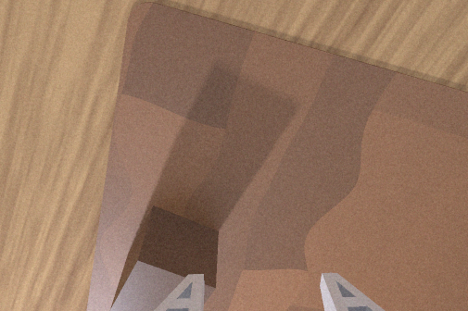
Input: What's the along-axis gap between the gripper tips and the cube (centimeters)? Return JSON.
Output: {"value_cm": 4.2}
Input: What's the along-axis gap between the gripper tips and the spot at (289, 237) (centimeters)? Return JSON.
Output: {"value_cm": 7.3}
Input: How far left or right of the fingertips is the cube (centimeters)? Return JSON. Count left as positive.
Output: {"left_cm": 3.7}
